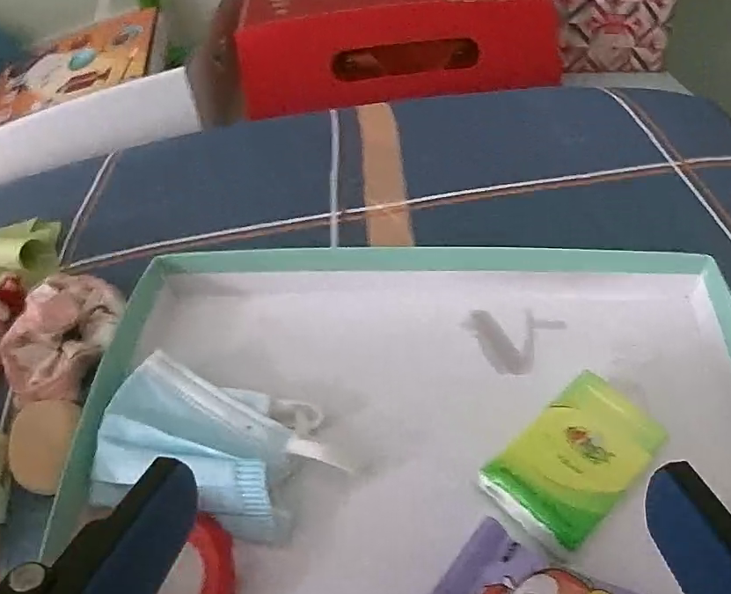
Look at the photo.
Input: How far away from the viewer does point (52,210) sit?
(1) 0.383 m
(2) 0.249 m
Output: 1
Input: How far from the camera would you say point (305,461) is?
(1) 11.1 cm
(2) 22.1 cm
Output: 2
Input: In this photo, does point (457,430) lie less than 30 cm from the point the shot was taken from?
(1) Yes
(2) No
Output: 1
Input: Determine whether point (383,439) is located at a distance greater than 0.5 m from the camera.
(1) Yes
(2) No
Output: 2
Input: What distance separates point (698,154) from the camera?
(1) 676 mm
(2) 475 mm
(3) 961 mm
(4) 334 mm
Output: 4
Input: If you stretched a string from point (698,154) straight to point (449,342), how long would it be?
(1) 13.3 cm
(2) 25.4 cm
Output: 2
